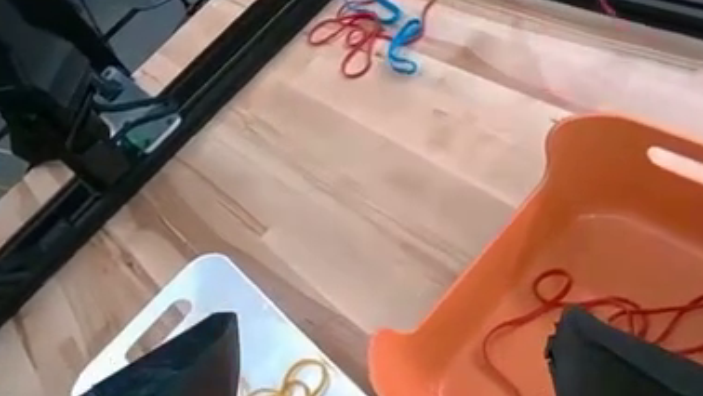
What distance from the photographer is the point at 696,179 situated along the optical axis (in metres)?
0.331

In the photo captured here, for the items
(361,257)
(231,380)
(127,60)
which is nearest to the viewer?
(231,380)

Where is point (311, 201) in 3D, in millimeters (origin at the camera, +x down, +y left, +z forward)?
(4, 34, 510)

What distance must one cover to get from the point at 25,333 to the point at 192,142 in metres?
0.243

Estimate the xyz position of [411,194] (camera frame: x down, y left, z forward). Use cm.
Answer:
(-0.2, -4.7, 47.2)

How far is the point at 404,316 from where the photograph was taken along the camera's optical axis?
1.354ft

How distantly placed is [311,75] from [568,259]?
0.328 metres

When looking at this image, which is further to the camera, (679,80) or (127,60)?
(127,60)

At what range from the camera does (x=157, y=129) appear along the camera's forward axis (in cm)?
61.8

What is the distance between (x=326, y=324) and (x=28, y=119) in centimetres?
31.3

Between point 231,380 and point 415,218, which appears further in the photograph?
point 415,218

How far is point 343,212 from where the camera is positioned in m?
0.489

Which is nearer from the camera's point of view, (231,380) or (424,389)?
(231,380)

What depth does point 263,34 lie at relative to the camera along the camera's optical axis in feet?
2.144

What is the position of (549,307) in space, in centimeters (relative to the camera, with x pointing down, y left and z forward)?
(6.8, -12.3, 37.2)

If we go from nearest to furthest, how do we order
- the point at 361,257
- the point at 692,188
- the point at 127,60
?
the point at 692,188, the point at 361,257, the point at 127,60

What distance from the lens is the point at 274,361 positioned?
1.392 feet

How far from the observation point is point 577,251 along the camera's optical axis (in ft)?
1.265

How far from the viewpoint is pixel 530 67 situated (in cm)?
49.9

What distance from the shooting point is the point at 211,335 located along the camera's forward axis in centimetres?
9.3

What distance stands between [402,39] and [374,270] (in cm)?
24.6

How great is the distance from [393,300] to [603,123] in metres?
0.178

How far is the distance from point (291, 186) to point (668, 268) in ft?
0.985
